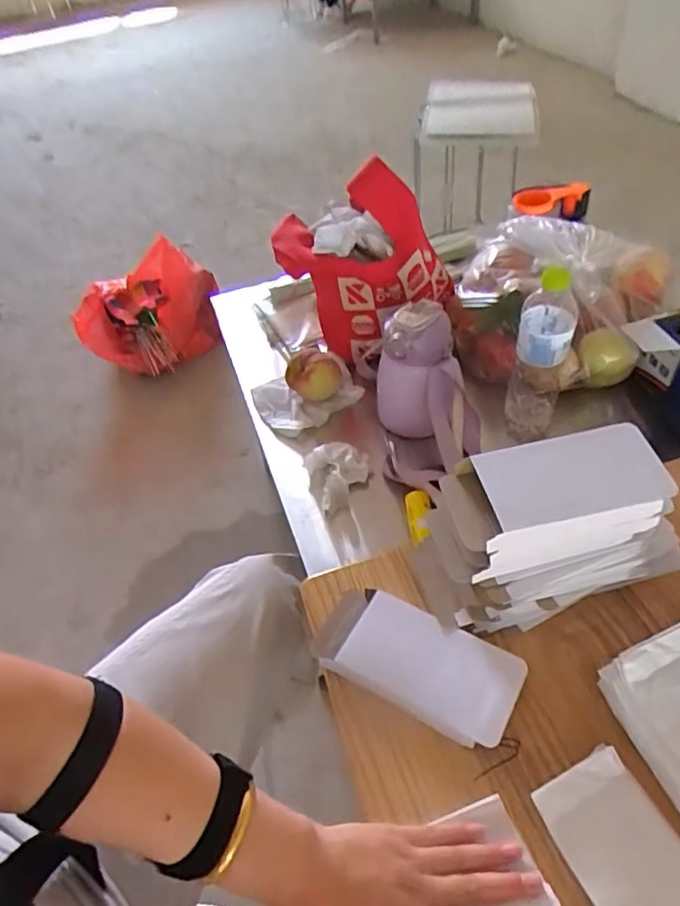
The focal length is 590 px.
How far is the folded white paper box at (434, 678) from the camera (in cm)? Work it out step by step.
Opposite edges: (326, 621), (512, 714)
Physical span ≈ 19.2 cm
Span in the image = sqrt((512 - 326)^2 + (714 - 621)^2) = 208 px
Depth = focal length * physical span / span in the image = 590 * 19.2 / 208 = 54.5 cm
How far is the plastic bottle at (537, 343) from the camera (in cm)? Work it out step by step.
Opposite edges: (558, 265), (523, 442)
Physical span ≈ 23.4 cm
Span in the image = sqrt((558 - 523)^2 + (442 - 265)^2) = 180 px
Depth = focal length * physical span / span in the image = 590 * 23.4 / 180 = 76.7 cm
